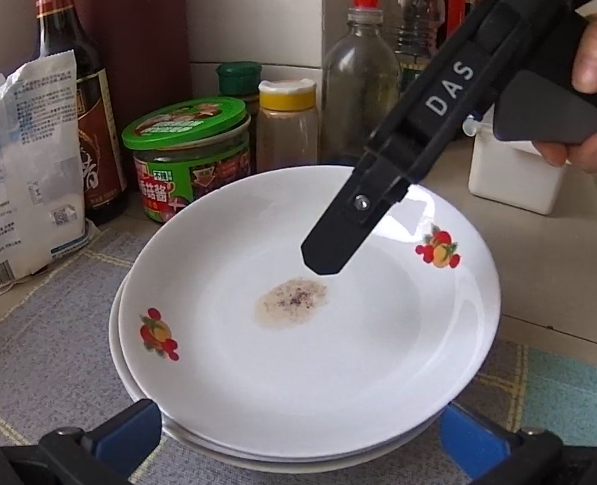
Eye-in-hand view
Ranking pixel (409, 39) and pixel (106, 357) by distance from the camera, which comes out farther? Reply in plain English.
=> Comparing pixel (409, 39) with pixel (106, 357), the object at greater depth is pixel (409, 39).
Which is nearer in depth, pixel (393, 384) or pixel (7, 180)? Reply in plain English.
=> When pixel (393, 384) and pixel (7, 180) are compared by distance to the camera, the closer is pixel (393, 384).
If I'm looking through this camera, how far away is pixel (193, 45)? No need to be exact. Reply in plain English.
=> Relative to the camera, pixel (193, 45) sits at a depth of 417 mm.
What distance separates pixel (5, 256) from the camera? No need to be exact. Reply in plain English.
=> Looking through the camera, pixel (5, 256) is about 268 mm away.
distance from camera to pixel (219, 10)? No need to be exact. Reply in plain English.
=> Pixel (219, 10) has a depth from the camera of 384 mm.
